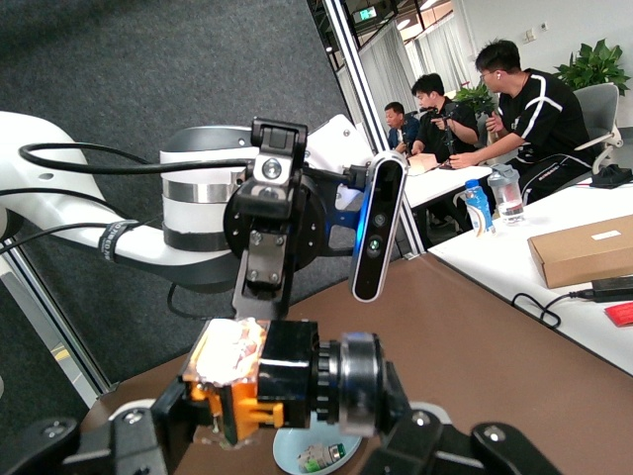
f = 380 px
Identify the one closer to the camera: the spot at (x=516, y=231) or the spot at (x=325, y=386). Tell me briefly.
The spot at (x=325, y=386) is nearer.
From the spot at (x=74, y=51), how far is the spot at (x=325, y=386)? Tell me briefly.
Roughly 1.329 m in a straight line.
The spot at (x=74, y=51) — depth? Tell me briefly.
Estimated at 1.089 m.
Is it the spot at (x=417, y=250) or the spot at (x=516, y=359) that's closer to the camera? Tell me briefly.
Pretty sure it's the spot at (x=516, y=359).
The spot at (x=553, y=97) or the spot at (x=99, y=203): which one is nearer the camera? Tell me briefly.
I'd say the spot at (x=99, y=203).
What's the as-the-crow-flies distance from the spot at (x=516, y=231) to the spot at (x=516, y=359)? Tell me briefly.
0.611 m or so.
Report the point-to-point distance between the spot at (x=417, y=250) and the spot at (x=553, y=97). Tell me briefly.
Looks like 1.657 m.
